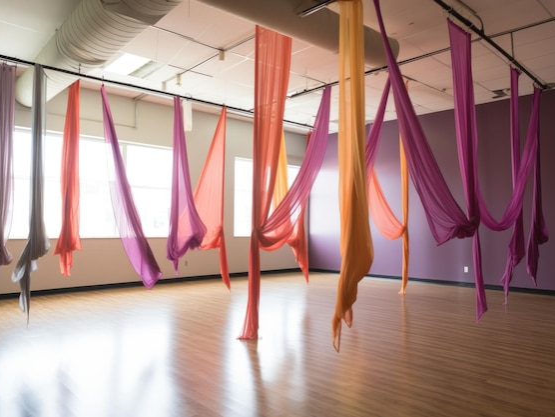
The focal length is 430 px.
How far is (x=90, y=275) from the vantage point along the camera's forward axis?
23.6 ft

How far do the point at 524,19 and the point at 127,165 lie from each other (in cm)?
636

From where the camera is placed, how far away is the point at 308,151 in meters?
4.36

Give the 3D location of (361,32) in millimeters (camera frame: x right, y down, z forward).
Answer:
(665, -1387, 3412)

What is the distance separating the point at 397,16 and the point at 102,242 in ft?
18.8

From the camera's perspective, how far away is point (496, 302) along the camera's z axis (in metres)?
6.20

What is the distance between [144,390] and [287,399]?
0.96 metres

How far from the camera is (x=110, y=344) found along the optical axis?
3957 mm

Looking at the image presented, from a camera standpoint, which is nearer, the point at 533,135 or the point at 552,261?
the point at 533,135

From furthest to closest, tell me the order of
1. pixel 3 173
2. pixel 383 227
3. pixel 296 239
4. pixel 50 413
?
pixel 383 227
pixel 296 239
pixel 3 173
pixel 50 413

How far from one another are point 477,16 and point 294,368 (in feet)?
12.9

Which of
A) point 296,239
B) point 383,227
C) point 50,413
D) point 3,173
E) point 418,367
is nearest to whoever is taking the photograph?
point 50,413

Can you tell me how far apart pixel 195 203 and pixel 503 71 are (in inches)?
185

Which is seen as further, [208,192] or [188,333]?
[208,192]

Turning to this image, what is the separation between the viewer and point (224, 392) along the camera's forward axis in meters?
2.81

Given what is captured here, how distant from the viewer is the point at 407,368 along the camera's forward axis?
3.29 meters

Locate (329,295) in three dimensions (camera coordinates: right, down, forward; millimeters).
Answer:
(828, 1376, 6845)

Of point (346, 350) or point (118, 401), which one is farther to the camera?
point (346, 350)

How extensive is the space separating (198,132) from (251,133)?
1.40 meters

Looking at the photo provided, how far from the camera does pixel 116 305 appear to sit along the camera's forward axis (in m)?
5.87

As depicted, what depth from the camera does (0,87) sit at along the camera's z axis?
13.6 feet

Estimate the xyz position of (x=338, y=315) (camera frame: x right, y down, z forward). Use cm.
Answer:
(46, 81, 327)

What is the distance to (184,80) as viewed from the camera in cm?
641
